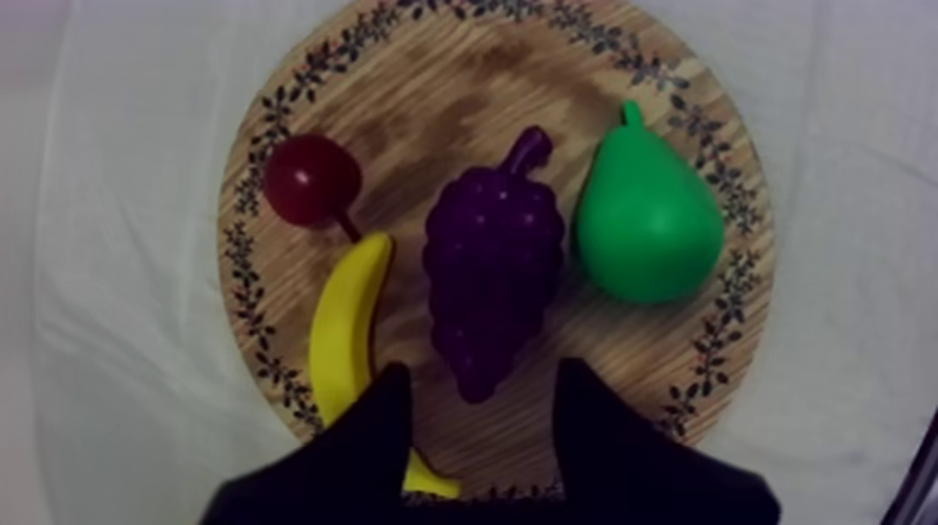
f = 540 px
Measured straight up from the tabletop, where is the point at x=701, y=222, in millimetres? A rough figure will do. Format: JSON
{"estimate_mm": 58}
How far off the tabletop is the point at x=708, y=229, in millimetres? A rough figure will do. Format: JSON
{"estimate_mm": 55}
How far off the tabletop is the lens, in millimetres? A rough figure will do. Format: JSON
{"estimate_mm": 290}
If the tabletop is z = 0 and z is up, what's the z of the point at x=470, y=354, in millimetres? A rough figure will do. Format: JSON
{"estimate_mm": 45}
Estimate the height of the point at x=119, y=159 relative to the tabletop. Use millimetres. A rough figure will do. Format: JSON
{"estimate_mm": 0}
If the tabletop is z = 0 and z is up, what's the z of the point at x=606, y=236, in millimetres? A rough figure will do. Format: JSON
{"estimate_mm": 56}
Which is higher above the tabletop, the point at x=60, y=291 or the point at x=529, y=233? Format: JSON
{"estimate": "point at x=529, y=233"}
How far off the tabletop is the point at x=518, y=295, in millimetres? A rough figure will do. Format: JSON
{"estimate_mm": 48}
